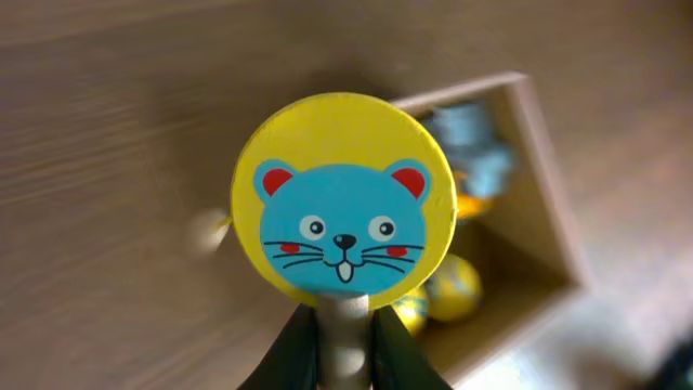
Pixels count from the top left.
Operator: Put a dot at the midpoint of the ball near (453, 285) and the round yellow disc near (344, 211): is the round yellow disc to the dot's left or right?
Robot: left
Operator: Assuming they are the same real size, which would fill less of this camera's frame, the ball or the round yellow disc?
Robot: the ball
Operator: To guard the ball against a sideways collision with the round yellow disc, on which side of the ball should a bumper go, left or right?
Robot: left
